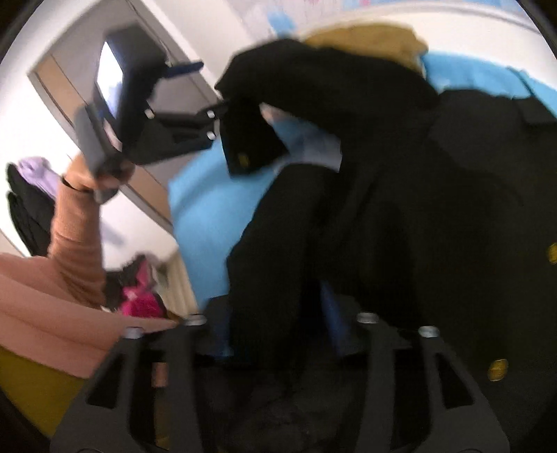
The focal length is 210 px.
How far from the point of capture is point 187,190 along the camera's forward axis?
1.124ft

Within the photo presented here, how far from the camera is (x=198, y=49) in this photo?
0.869 meters

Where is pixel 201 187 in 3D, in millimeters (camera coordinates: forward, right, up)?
(324, -119, 63)

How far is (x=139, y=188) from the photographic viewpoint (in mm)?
1188

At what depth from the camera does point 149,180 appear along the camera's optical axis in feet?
3.949

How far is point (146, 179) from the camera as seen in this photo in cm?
118.9

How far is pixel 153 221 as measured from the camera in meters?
1.357

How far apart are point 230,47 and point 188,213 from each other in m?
0.877

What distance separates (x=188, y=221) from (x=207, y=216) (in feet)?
0.126

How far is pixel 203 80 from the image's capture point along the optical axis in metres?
1.085

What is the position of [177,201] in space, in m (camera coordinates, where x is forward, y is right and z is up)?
(0.342, -0.170, 0.044)

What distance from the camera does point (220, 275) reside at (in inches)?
8.15

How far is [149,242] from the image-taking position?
1.416 meters

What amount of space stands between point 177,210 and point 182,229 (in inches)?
2.11

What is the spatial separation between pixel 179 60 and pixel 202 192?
4.144 ft

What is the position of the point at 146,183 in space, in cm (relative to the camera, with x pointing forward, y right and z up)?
(120.2, -84.7, 28.4)
